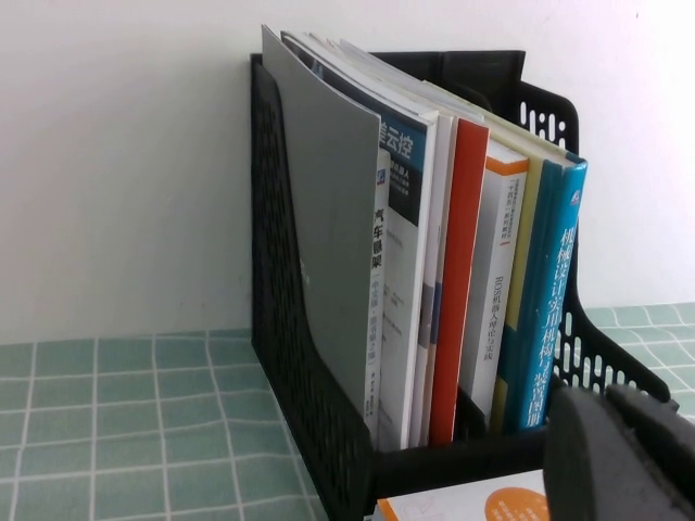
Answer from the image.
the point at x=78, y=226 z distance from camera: 55.8 cm
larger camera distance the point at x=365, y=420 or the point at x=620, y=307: the point at x=620, y=307
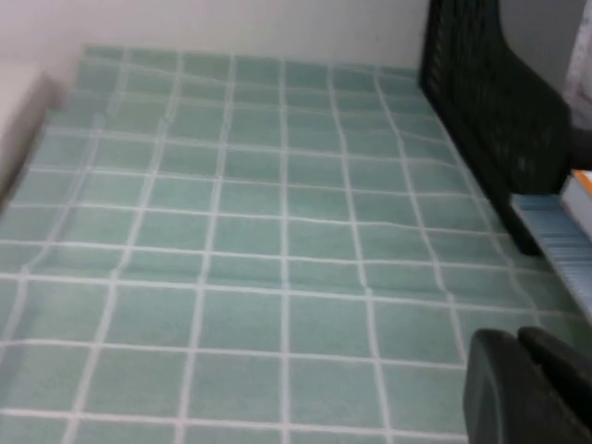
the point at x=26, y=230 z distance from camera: 36.2 cm
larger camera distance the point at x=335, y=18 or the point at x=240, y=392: the point at x=335, y=18
